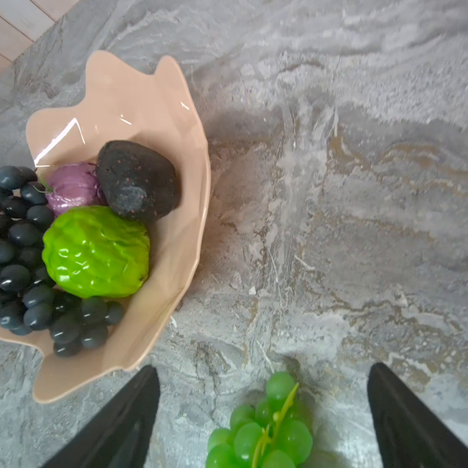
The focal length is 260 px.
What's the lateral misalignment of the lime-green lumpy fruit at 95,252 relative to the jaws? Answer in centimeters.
left by 11.7

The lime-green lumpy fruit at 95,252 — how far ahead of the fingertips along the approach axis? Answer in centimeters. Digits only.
10.2

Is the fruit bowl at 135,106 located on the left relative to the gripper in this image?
Yes.

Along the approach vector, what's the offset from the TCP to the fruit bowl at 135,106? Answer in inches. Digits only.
8.0

